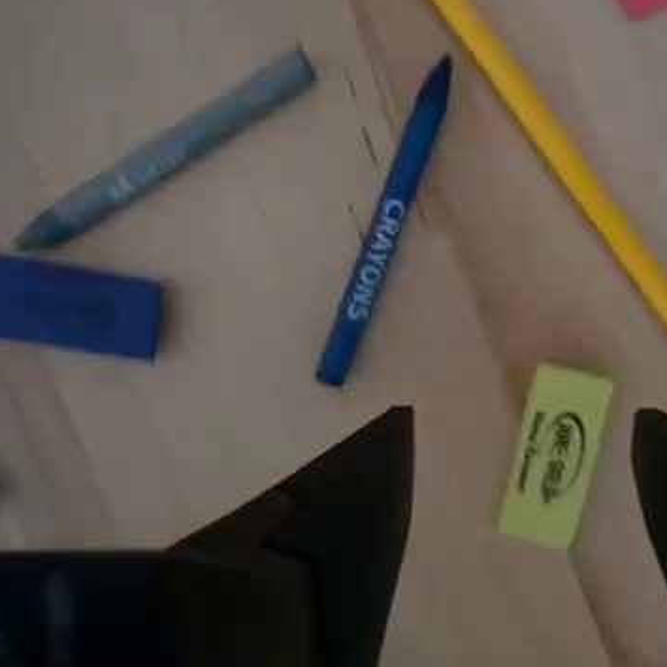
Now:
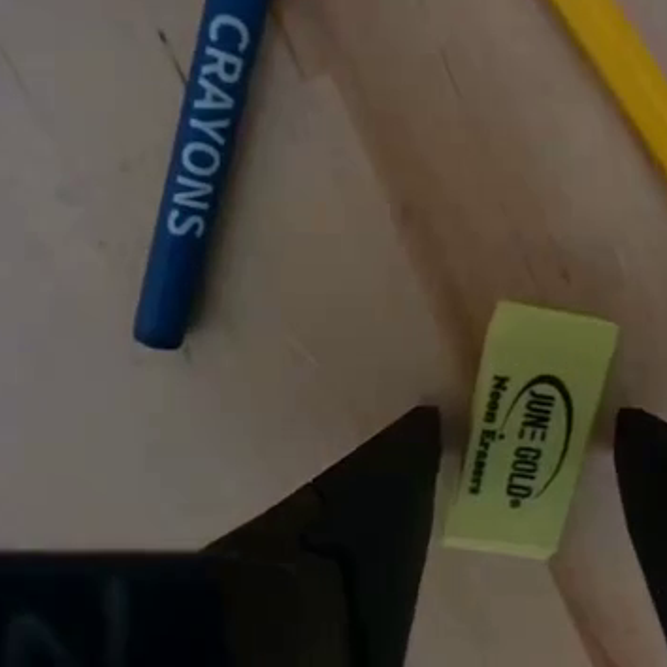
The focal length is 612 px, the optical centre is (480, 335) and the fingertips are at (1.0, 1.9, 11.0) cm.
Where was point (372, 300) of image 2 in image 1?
[460, 363]
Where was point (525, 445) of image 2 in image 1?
[554, 459]
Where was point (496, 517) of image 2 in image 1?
[533, 510]
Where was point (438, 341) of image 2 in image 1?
[500, 392]
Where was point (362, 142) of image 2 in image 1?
[459, 268]
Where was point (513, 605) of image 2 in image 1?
[542, 586]
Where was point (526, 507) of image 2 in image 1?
[554, 504]
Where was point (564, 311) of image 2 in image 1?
[580, 370]
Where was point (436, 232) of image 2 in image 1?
[501, 323]
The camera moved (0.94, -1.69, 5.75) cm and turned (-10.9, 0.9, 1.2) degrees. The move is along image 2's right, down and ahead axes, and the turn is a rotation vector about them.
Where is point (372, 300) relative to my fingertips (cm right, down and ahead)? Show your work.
Same point in image 1: (460, 363)
Lens distortion: small
Without the rotation = (460, 363) rotated by (10.9, -0.9, -1.2) degrees = (449, 246)
Parallax in x = 449 - 372 = 77 px
Pixels from centre = 449 - 480 = -31 px
Depth = (focal length * move right - pixels from centre * move ahead) / parallax = (612 * 0.94 - (-31) * 5.75) / 77 = (575.28 - (-178.25)) / 77 = 753.53 / 77 = 9.8 cm
Right of the camera = (x - centre x) * depth / focal length = (372 - 480) * 9.8 / 612 = -1.7 cm
Down from the camera = (y - centre y) * depth / focal length = (300 - 335) * 9.8 / 612 = -0.6 cm
From the fingertips = (right, down, depth) - fingertips = (-1.7, -0.6, 9.8) - (1.0, 1.9, 11.0) = (-2.7, -2.5, -1.2) cm
If I closed now, would that point be between the fingertips? no
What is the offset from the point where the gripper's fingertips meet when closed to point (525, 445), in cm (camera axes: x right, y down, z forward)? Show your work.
Same point in image 1: (554, 459)
Lens distortion: small
Without the rotation = (554, 459) rotated by (10.9, -0.9, -1.2) degrees = (544, 339)
Parallax in y = 339 - 445 = -106 px
Pixels from centre = 339 - 335 = 4 px
Depth = (focal length * move down - pixels from centre * move ahead) / parallax = (612 * (-1.69) - 4 * 5.75) / (-106) = (-1034.28 - 23) / (-106) = -1057.28 / (-106) = 10.0 cm
Right of the camera = (x - centre x) * depth / focal length = (525 - 480) * 10.0 / 612 = 0.7 cm
Down from the camera = (y - centre y) * depth / focal length = (445 - 335) * 10.0 / 612 = 1.8 cm
From the fingertips = (right, down, depth) - fingertips = (0.7, 1.8, 10.0) - (1.0, 1.9, 11.0) = (-0.3, -0.1, -1.0) cm
If I closed now, would that point be between the fingertips? yes
